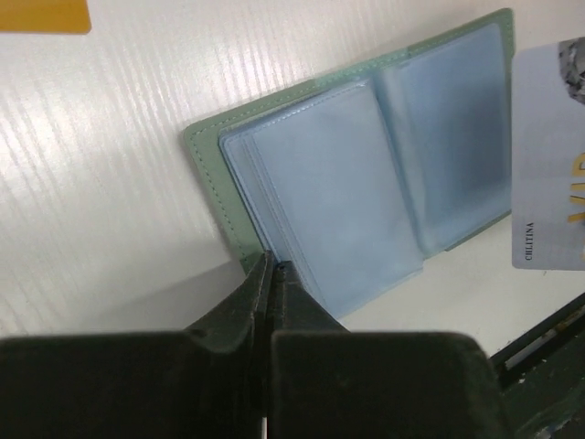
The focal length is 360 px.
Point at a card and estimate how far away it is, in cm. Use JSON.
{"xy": [547, 72], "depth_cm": 11.5}
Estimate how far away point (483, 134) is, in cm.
17.5
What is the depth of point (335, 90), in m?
0.15
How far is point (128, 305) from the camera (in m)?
0.14
